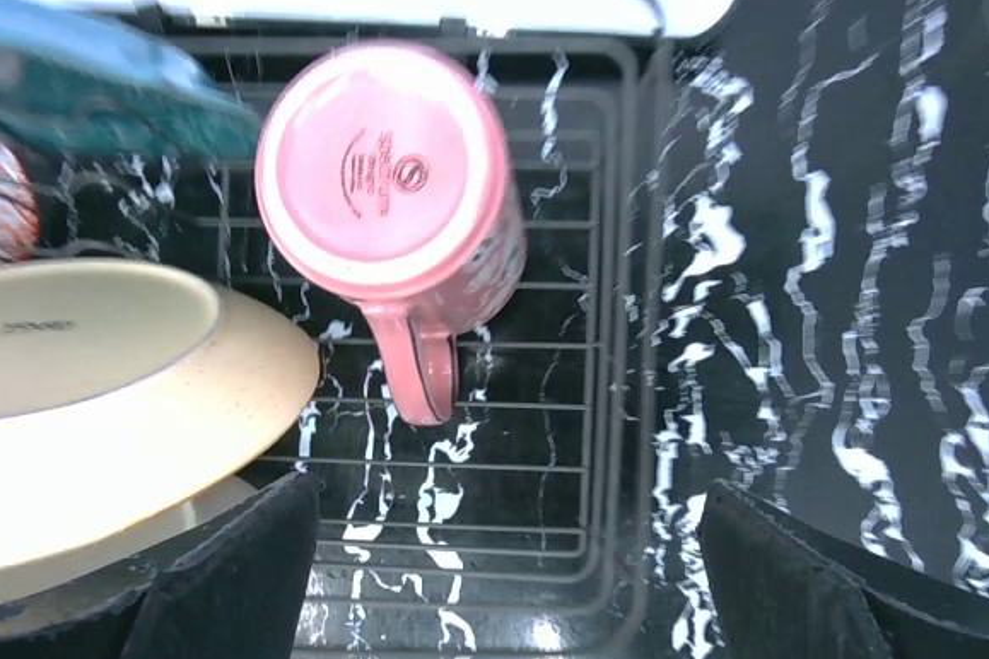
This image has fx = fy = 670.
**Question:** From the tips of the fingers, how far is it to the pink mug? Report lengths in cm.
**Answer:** approximately 12.1 cm

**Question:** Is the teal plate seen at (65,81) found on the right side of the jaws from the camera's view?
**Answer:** no

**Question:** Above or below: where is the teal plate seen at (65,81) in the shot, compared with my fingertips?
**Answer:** above

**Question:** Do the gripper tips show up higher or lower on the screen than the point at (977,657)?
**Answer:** higher

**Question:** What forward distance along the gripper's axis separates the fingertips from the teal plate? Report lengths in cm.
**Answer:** approximately 19.2 cm

